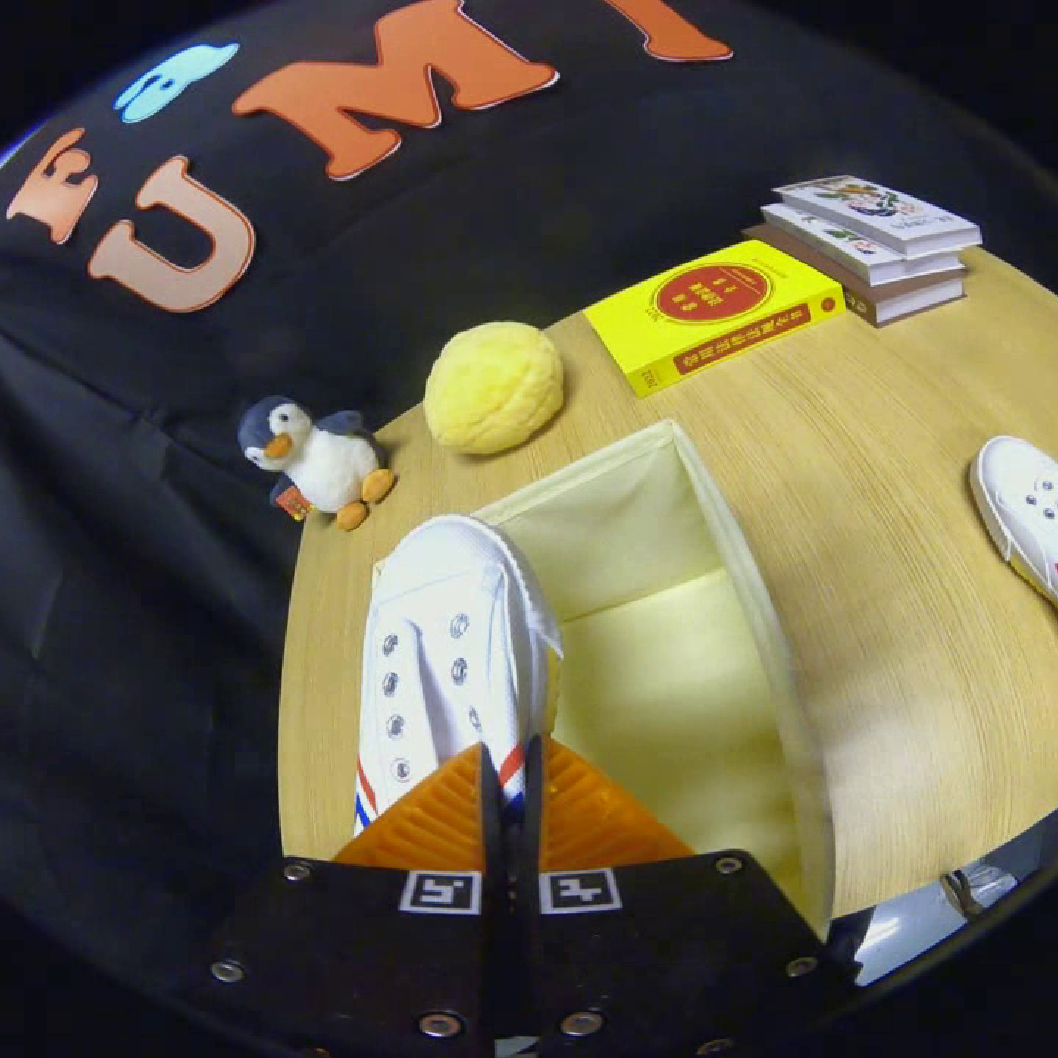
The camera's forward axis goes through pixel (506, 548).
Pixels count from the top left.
- Give three numbers, x, y, z, in m: the position of the yellow book relative to the camera, with axes x right, y down, z forward.
= (0.241, -0.304, 0.399)
- Please state where the yellow plush is relative to the camera as three numbers (x, y, z) in m, using axes x right, y down, z forward.
= (-0.012, -0.193, 0.447)
- How many m is the small penguin toy from the camera along each axis? The axes are x right, y down, z forward; give signed x, y, z.
= (-0.241, -0.138, 0.598)
- Please state where the white canvas shoe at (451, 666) is relative to the camera as three numbers (x, y, z) in m, using axes x right, y down, z forward.
= (-0.019, 0.045, 0.153)
